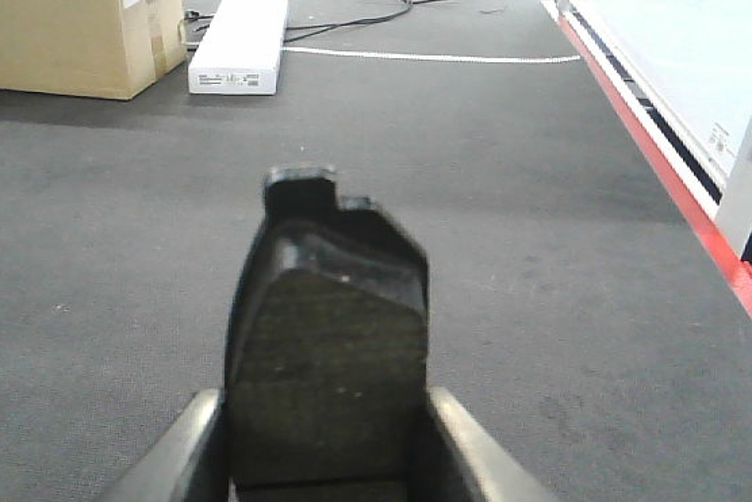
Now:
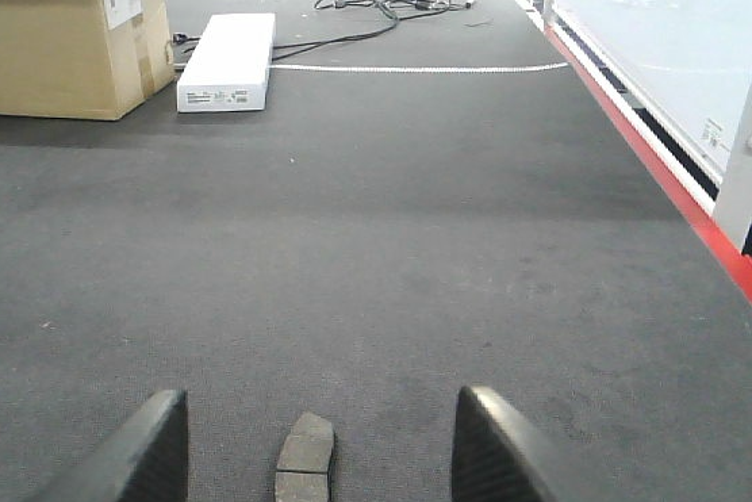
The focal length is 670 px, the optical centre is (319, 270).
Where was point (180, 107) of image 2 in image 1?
[192, 89]
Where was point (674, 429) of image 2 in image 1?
[663, 433]
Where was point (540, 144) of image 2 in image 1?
[548, 139]
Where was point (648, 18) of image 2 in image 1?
[662, 15]
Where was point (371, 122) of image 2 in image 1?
[381, 111]
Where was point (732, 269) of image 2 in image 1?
[730, 276]
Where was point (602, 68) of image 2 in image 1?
[614, 62]
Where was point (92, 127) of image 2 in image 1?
[104, 106]
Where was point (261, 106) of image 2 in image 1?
[272, 90]
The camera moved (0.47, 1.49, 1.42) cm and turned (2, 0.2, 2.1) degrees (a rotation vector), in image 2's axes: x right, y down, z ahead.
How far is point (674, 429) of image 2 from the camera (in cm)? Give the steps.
Match in image 1: (663, 433)
Lens distortion: small
With the camera's turn undone = (663, 433) rotated by (-2, -0.2, -2.1) degrees = (669, 445)
Disparity in y = 445 - 429 = 16 px
Pixels from centre = 445 - 270 = 175 px
Depth = (focal length * move down - pixels from centre * move ahead) / disparity = (670 * 1.49 - 175 * 1.42) / 16 = (998.3 - 248.5) / 16 = 749.8 / 16 = 46.9 cm
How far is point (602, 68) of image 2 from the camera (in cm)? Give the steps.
Match in image 1: (614, 62)
Lens distortion: small
With the camera's turn undone = (614, 62) rotated by (-2, -0.2, -2.1) degrees = (601, 77)
Disparity in y = 77 - 68 = 9 px, too small to triangulate
Depth ~ 127.2 cm
